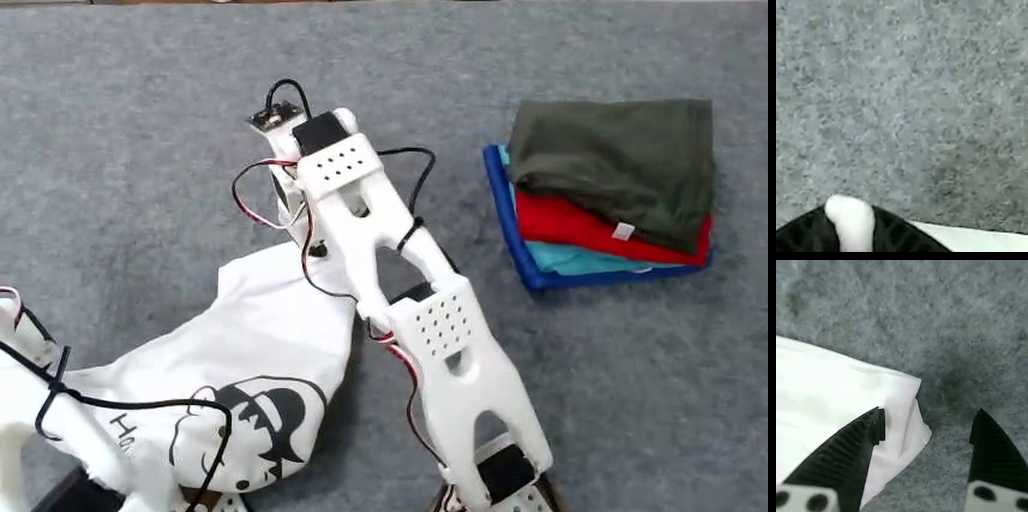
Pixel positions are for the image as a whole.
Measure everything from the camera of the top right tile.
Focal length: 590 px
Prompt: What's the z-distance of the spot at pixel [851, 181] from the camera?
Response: 16.2 cm.

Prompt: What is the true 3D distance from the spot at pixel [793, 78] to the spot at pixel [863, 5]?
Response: 2.6 cm.

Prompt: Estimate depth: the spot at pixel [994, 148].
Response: 16.0 cm.

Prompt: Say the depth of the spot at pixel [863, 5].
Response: 14.8 cm.

